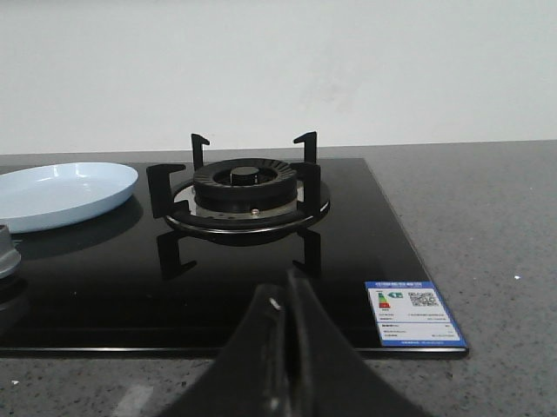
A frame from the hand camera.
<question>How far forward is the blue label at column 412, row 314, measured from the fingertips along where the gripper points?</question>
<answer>Roughly 12.5 cm.</answer>
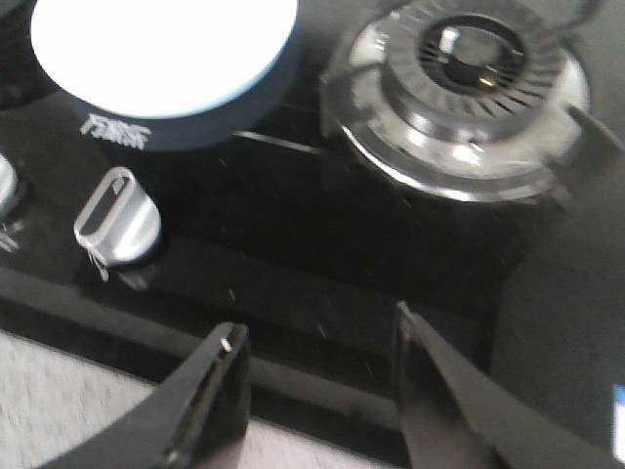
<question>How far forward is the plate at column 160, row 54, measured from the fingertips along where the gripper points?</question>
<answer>Roughly 26.9 cm.</answer>
